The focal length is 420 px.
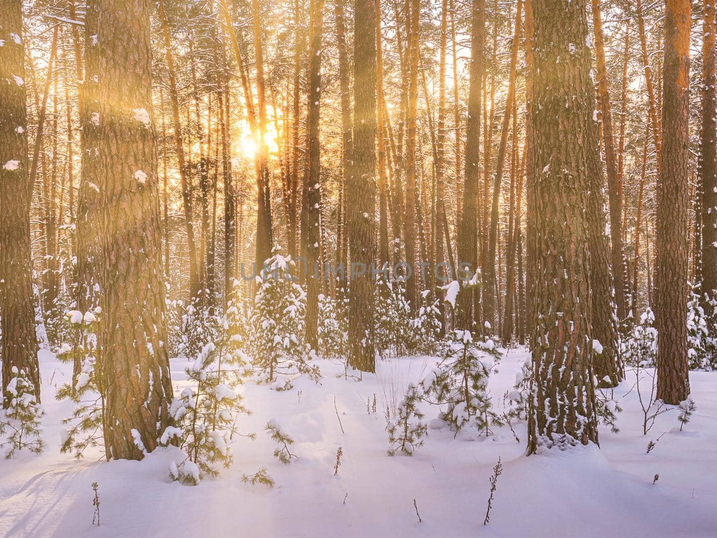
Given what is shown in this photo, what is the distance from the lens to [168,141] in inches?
613

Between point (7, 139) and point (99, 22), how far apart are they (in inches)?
121

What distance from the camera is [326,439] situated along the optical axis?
13.9 ft

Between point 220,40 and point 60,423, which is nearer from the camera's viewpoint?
point 60,423

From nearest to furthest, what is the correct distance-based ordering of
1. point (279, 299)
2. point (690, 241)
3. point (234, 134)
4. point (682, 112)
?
point (682, 112) → point (279, 299) → point (234, 134) → point (690, 241)

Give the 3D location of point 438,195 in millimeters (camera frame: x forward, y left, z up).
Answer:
(13627, -2584, 2396)

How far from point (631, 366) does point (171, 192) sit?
698 inches

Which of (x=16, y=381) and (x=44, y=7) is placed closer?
(x=16, y=381)

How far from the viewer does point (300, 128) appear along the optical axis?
16089 mm

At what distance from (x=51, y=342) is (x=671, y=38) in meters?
17.1

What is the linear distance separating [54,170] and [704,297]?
21.2 metres

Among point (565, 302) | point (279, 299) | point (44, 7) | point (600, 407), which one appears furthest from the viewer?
point (44, 7)

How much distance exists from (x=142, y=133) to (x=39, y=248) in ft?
82.9

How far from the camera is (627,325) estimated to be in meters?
10.0

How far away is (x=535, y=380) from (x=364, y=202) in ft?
15.6

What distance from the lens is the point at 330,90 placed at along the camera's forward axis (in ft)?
49.4

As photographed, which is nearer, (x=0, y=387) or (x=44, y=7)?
(x=0, y=387)

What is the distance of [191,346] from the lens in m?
11.7

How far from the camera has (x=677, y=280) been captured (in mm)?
5136

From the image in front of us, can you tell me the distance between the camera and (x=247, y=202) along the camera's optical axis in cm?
2456

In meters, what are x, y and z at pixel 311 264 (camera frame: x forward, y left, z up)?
(10.27, 1.16, 0.11)

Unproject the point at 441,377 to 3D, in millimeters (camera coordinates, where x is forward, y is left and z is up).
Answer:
(4251, -842, -1106)

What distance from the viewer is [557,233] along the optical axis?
3.26 m
